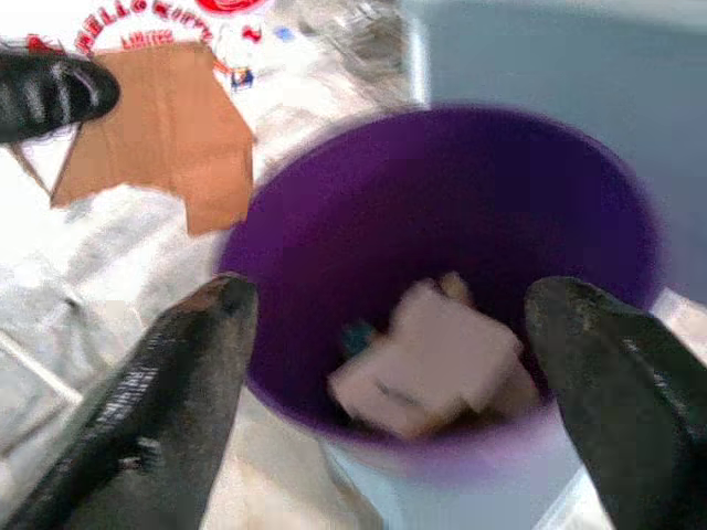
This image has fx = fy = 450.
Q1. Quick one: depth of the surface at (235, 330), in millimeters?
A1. 86 millimeters

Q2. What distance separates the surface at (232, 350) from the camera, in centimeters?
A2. 8.4 centimeters

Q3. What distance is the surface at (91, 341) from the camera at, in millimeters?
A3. 1116 millimeters

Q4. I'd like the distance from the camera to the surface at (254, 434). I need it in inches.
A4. 34.1 inches

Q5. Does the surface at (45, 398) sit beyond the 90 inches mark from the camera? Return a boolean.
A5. false

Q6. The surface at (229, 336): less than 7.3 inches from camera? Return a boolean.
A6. true

